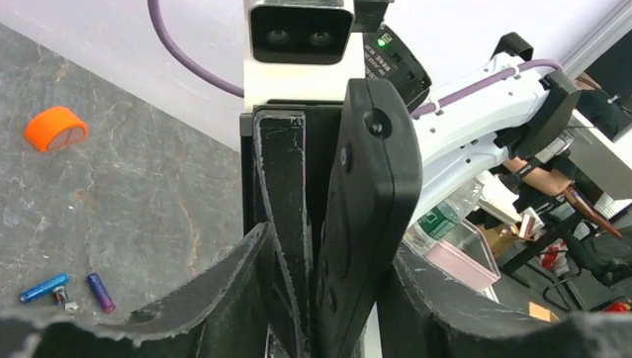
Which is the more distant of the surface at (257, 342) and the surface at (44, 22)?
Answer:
The surface at (44, 22).
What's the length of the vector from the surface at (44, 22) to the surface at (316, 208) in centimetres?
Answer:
69.1 cm.
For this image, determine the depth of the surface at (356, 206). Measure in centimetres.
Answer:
9.9 cm.
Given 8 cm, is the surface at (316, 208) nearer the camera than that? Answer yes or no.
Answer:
No.
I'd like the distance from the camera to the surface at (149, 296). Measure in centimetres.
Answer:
46.7 cm.
